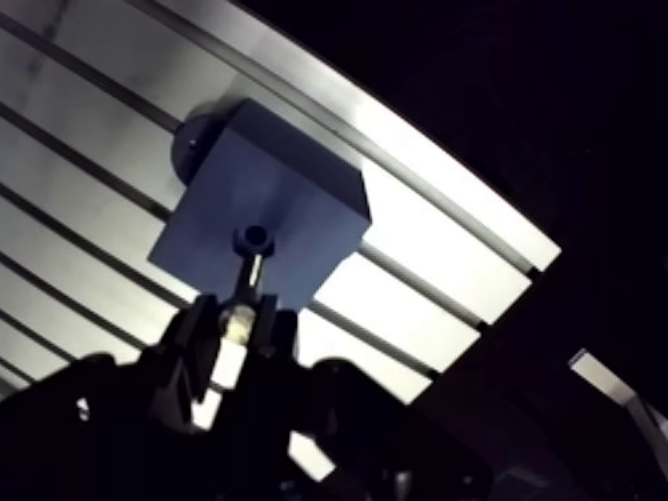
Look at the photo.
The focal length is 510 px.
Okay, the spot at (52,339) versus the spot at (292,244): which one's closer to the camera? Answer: spot at (292,244)
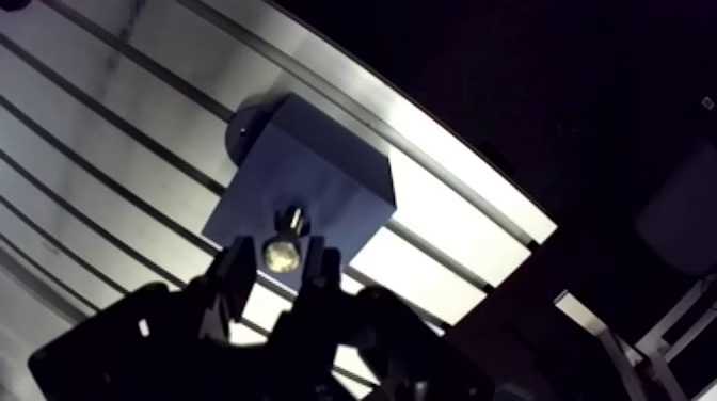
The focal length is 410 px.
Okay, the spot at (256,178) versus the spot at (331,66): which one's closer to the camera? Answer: spot at (256,178)
